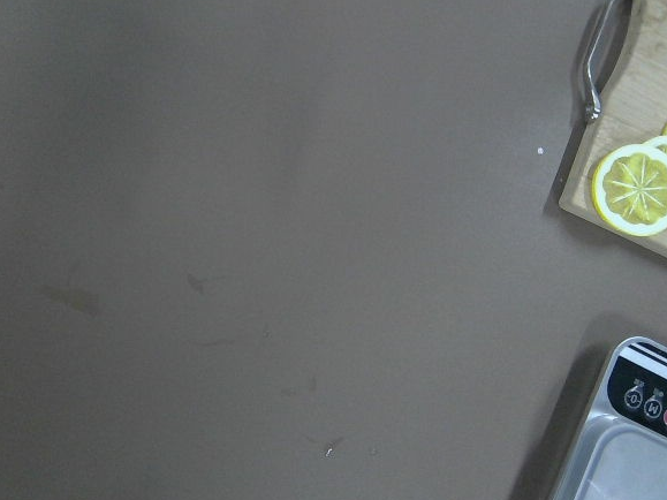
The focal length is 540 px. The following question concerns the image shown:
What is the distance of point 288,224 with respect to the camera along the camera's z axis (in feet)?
1.10

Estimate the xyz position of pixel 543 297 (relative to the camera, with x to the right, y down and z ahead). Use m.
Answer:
(0.137, 0.031, 0.353)

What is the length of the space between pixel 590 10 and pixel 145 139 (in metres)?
0.31

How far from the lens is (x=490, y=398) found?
344 millimetres

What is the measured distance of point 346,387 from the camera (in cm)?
33.3

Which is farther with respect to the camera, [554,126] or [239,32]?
[554,126]

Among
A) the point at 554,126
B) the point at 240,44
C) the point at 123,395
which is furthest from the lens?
the point at 554,126

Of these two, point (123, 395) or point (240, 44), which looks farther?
point (240, 44)

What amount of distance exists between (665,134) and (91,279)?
37.1 cm

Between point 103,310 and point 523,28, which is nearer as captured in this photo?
point 103,310

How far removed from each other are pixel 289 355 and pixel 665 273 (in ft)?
0.85

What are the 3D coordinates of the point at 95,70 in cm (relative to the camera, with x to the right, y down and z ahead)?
(-14.5, -10.9, 32.5)

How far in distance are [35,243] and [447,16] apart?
0.973 ft

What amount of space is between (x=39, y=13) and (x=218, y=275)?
193 mm

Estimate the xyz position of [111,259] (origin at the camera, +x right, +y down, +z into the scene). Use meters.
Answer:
(-0.133, 0.006, 0.319)

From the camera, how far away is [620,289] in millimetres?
361

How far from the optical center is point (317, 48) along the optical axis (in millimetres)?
344

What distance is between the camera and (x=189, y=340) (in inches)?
12.69

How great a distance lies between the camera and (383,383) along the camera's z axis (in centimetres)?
33.6

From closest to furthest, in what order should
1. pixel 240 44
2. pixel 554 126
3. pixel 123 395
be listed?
pixel 123 395 < pixel 240 44 < pixel 554 126

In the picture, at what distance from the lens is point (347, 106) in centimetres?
34.4

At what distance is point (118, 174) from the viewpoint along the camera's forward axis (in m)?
0.32

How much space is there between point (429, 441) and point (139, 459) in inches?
6.92
